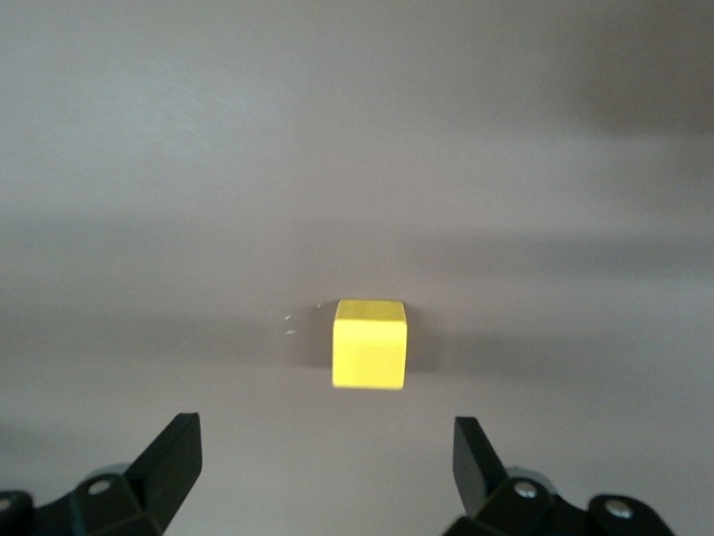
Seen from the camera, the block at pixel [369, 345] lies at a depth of 11 inches.
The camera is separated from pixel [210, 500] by 15 inches.
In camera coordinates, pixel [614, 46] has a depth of 11 inches.
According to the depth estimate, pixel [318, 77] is 12 inches from the camera.
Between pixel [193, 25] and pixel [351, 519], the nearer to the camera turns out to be pixel [193, 25].
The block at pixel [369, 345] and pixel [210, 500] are 9 inches apart.
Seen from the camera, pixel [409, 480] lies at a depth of 14 inches.
